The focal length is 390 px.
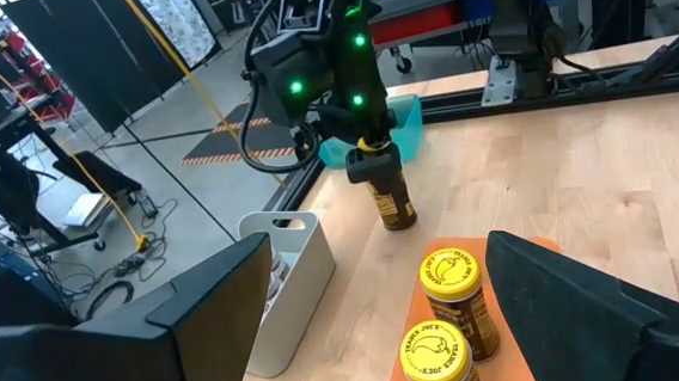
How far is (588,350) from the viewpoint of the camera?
0.069 meters

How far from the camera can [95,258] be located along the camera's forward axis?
263.3cm

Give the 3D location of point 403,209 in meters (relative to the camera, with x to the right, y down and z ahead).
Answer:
(0.086, 0.026, 0.522)

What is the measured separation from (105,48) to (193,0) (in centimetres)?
149.3

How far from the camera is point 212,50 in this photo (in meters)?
5.885

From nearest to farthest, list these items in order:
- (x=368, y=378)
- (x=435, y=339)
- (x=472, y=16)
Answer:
(x=435, y=339)
(x=368, y=378)
(x=472, y=16)

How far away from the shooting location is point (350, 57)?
0.378 m

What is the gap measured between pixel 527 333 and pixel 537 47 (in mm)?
600

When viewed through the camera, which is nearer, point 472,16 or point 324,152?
point 324,152

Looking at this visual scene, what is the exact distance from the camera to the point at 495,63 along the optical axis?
2.449 ft

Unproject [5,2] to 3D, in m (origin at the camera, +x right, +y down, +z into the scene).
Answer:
(-3.517, -1.976, 4.013)

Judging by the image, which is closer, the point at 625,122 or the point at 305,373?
the point at 305,373

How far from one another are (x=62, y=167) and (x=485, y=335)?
3262 mm

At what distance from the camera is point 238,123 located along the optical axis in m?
3.570

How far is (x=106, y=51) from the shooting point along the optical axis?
188.03 inches

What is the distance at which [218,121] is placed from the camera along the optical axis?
381.4 cm

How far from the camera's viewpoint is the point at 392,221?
0.533m

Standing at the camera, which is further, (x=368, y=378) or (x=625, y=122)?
(x=625, y=122)

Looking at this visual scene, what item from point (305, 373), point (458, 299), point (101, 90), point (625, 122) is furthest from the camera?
point (101, 90)

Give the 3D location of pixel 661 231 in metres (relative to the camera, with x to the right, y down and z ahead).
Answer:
(0.330, 0.042, 0.394)

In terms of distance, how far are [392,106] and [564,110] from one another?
0.281 meters

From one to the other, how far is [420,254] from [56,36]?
17.802ft

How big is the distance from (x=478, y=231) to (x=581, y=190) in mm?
134
